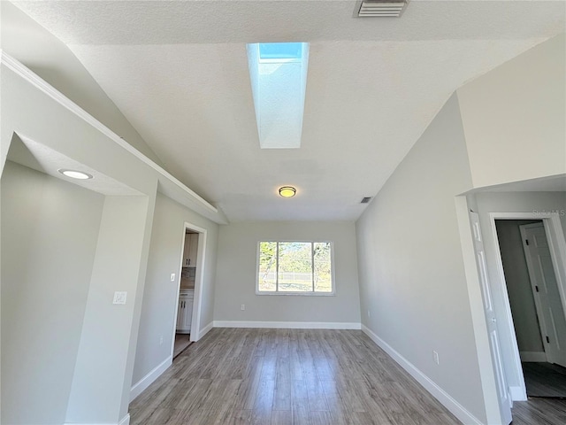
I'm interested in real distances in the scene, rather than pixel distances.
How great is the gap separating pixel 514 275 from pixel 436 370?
2312mm

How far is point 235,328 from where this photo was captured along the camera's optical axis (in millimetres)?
5215

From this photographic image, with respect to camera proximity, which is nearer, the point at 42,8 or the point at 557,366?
the point at 42,8

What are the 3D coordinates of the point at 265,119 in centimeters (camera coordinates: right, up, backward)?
(-21, 113, -279)

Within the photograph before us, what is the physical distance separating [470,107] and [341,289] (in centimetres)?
445

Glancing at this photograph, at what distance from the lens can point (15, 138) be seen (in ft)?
4.31

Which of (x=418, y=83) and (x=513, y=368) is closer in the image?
(x=418, y=83)

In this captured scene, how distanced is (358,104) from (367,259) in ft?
11.3

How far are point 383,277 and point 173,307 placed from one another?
3.38 m

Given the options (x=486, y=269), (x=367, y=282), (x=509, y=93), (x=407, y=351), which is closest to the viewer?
(x=509, y=93)

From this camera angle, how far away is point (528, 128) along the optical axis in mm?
1718

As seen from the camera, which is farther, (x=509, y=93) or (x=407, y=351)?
(x=407, y=351)

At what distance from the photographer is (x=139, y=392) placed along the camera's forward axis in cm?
251

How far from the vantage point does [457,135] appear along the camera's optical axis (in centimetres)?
208

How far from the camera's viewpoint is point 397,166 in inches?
130

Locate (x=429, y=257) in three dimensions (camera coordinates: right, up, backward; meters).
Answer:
(1.63, -0.50, -2.54)

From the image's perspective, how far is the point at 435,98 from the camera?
2160 millimetres

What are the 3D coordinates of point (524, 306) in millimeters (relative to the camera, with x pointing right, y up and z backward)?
(3624, -1411, -3414)

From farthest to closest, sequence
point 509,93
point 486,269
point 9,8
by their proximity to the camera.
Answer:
point 486,269 > point 509,93 > point 9,8

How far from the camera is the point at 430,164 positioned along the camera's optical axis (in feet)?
8.22

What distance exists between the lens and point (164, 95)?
2.11m

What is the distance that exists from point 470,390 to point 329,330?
11.2 feet

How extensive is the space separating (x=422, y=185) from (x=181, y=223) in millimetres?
3391
